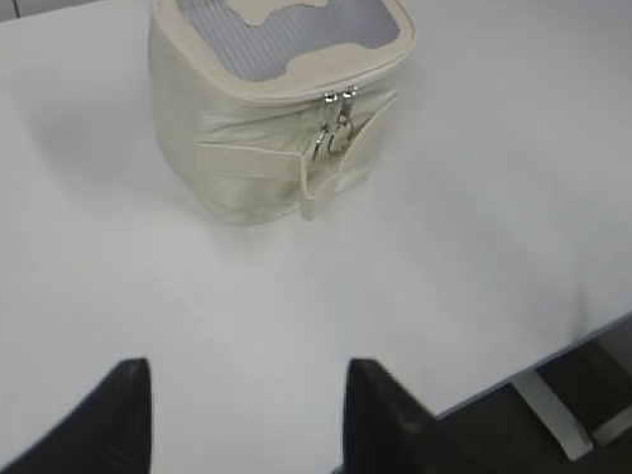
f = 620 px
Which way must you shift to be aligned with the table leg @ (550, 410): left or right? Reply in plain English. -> Relative to my fingers, the table leg @ (550, 410) is on my right.
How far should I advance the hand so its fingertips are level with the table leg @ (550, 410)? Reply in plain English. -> The gripper's remaining advance to be level with the table leg @ (550, 410) is 246 millimeters.
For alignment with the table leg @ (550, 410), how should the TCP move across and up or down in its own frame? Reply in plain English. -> The alignment correction needed for the table leg @ (550, 410) in the end effector's frame is 204 millimeters right and 183 millimeters down.
